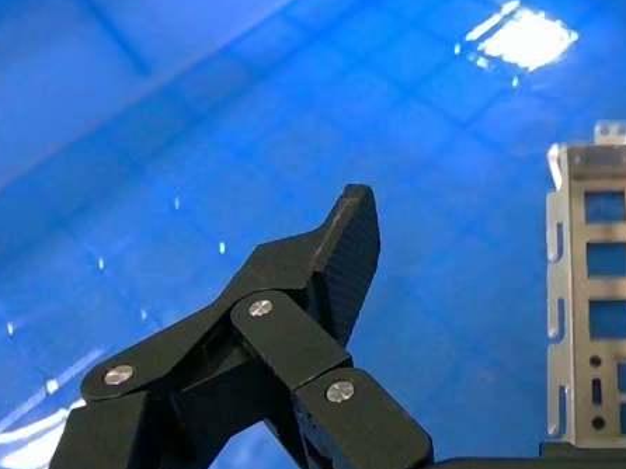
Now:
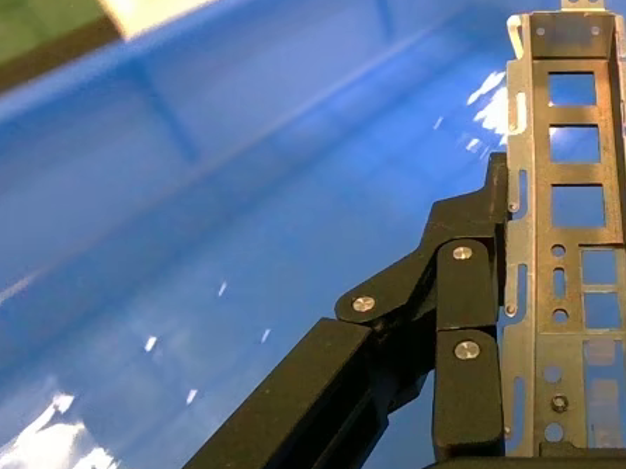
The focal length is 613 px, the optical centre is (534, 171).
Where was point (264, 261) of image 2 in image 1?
[223, 174]
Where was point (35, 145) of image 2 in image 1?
out of view
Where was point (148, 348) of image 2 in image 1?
[101, 268]
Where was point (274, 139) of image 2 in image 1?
[232, 49]
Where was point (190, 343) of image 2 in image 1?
[145, 259]
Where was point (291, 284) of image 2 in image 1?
[251, 195]
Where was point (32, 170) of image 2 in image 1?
out of view
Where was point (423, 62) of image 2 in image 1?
out of view
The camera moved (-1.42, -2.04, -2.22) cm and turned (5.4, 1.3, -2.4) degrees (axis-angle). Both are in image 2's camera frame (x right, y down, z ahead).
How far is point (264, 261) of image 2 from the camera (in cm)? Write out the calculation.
Match in image 1: (223, 174)
Lens distortion: small
Corrected for the turn = (223, 174) rotated by (-5.4, -1.3, 2.4) degrees = (203, 219)
Disparity in x = 203 - 264 = -61 px
Pixels from centre = 203 - 534 = -331 px
Depth = (focal length * move right - pixels from centre * move ahead) / disparity = (613 * (-1.42) - (-331) * (-2.22)) / (-61) = (-870.46 - 734.82) / (-61) = -1605.28 / (-61) = 26.3 cm
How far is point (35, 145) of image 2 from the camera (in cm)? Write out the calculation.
Match in image 1: out of view, so can't triangulate
Depth ~ 23.3 cm
